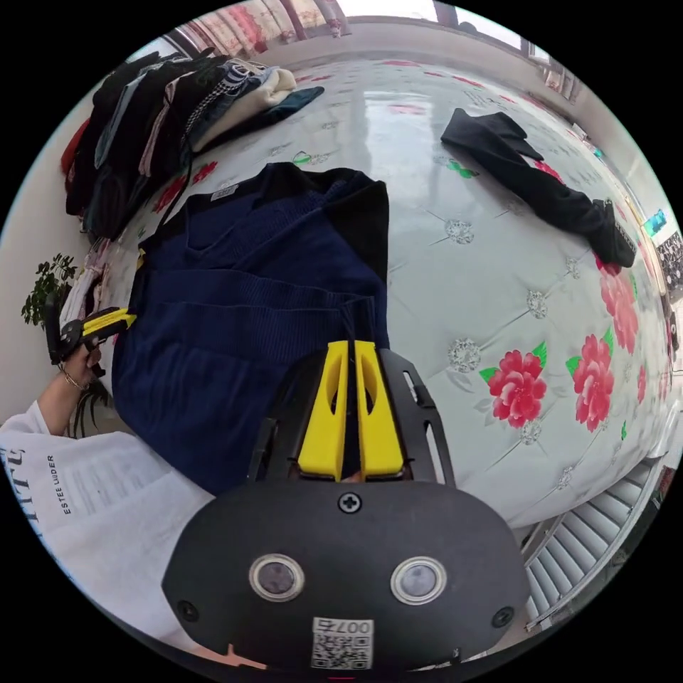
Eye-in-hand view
Verify: the point at (336,214) has smaller depth from the camera than the point at (497,445).

No

Estimate the camera's range to the point at (364,267). Give it in cm.

21.7 cm

Depth-wise, which is further back, the point at (438,222) or the point at (236,272)?

The point at (236,272)

What's the distance to the point at (437,246) from the camera position? Give it in cm.

21.2 cm

Check whether the distance from the camera to the point at (448,250) is below 30 cm.

Yes

